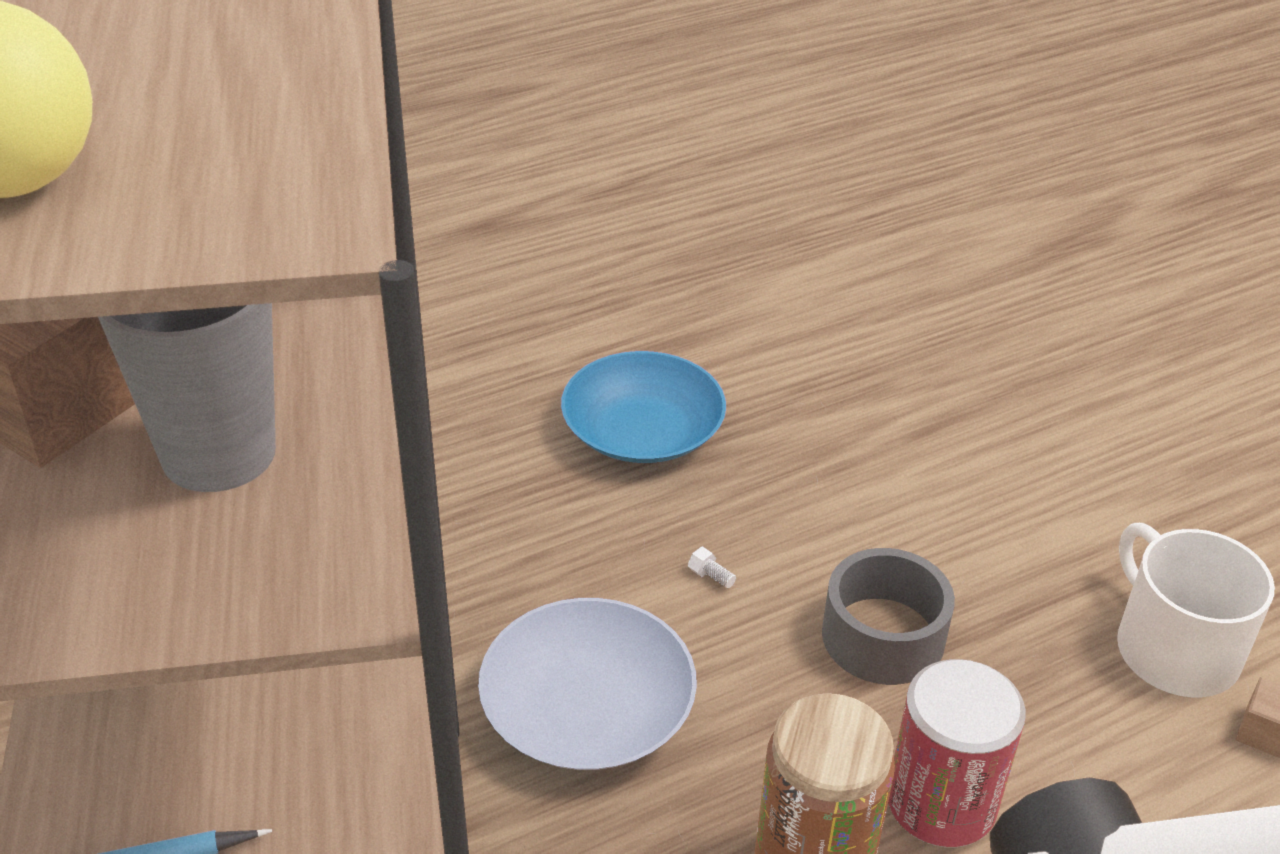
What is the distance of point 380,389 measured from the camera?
2.515 ft

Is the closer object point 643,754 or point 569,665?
point 643,754

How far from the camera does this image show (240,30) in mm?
646

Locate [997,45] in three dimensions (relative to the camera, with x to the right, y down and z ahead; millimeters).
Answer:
(427, -456, 1860)

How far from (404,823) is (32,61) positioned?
440 mm

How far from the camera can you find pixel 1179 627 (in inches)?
42.72

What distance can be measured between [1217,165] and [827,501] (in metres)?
0.702

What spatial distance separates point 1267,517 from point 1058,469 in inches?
6.63

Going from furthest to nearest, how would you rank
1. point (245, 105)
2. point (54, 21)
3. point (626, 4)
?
1. point (626, 4)
2. point (54, 21)
3. point (245, 105)

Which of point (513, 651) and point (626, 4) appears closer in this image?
point (513, 651)

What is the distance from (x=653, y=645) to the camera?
1.127 meters

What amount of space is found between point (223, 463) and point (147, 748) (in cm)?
21.9

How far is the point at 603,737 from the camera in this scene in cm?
108.1

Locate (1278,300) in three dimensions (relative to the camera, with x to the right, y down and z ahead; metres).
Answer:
(0.610, -0.121, 1.486)

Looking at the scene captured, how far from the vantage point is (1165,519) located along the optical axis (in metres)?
1.260

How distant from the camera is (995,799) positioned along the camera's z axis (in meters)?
1.000

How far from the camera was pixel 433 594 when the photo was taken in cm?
62.1
